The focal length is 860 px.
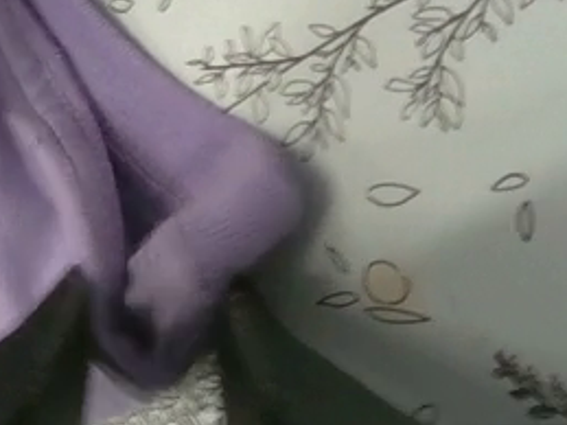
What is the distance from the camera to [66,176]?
0.150 meters

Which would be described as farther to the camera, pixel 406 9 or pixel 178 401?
pixel 178 401

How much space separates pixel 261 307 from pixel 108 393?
67 mm

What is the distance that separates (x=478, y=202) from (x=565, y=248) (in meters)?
0.013

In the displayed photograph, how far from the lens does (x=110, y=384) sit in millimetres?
173

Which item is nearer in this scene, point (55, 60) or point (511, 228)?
point (511, 228)

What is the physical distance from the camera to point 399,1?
121mm

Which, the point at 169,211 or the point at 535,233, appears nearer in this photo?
the point at 535,233

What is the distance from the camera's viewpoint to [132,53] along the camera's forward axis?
14.9 cm

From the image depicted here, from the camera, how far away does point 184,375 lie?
16.5 cm

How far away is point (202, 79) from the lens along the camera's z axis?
14.5 cm

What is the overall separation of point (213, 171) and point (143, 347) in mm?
33

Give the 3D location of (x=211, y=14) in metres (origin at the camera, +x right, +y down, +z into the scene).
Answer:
(-0.012, -0.033, 0.141)

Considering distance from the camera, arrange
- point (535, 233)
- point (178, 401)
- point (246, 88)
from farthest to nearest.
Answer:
point (178, 401), point (246, 88), point (535, 233)

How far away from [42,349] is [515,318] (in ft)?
0.209

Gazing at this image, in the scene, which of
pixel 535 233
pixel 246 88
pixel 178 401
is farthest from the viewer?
pixel 178 401

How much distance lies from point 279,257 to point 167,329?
2.2 cm

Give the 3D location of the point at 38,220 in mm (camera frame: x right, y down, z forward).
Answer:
(-46, 1, 156)

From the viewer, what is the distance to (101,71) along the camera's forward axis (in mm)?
153

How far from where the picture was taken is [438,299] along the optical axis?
129 millimetres

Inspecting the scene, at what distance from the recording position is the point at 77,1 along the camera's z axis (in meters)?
0.153

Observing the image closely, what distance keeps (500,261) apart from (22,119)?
0.086 meters

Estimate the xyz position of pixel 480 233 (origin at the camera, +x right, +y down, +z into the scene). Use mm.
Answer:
(26, 3, 123)
